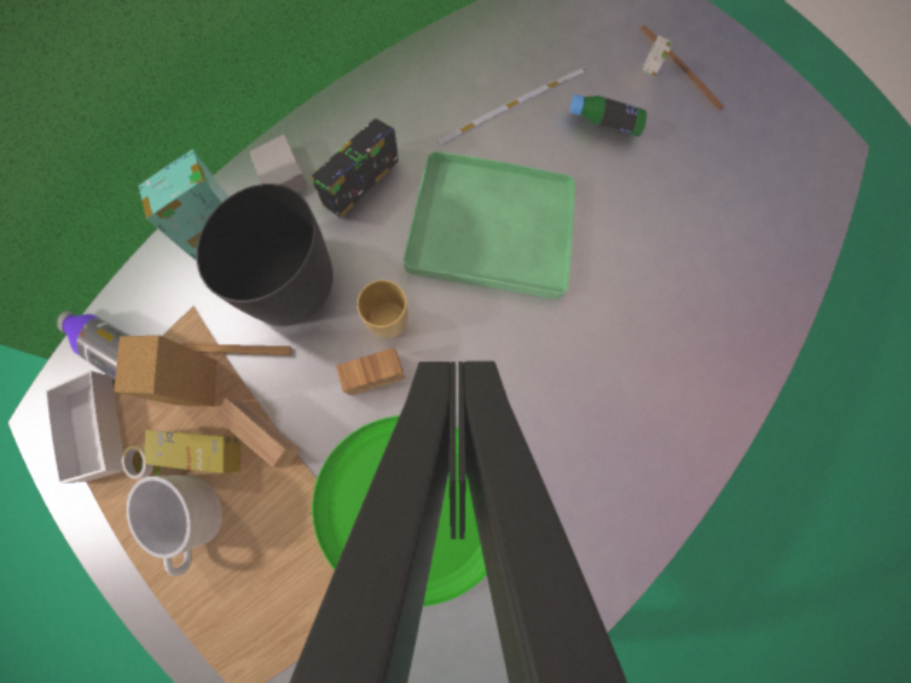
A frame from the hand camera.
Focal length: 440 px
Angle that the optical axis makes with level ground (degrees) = 77
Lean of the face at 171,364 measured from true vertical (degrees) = 0
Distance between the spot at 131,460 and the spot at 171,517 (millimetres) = 85
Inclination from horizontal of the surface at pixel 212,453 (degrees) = 0
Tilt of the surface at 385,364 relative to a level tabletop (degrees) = 0
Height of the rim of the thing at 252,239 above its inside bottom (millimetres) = 110
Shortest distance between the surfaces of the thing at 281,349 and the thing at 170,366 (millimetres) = 9
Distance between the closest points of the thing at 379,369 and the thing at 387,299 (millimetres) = 17
